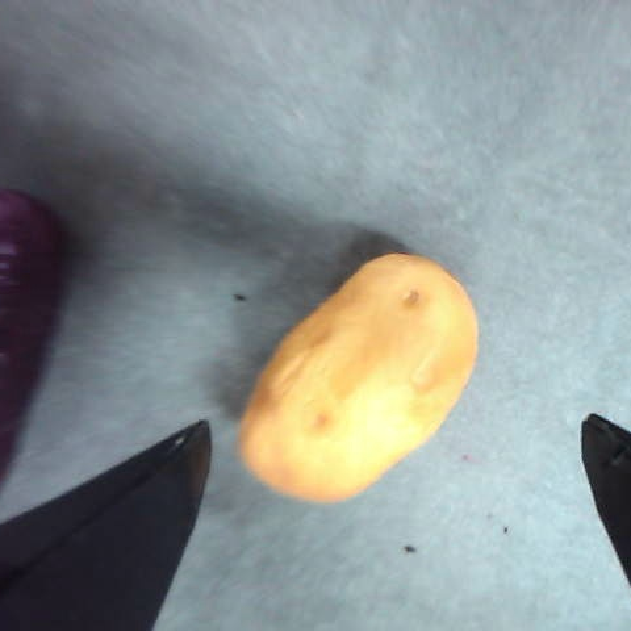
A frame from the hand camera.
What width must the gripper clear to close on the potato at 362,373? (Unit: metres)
0.058 m
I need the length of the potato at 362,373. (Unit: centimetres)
9.5 cm
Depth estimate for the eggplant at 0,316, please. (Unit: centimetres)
20.5 cm
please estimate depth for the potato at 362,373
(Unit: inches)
7.4 in
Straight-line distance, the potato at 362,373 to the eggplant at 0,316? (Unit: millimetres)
127 mm
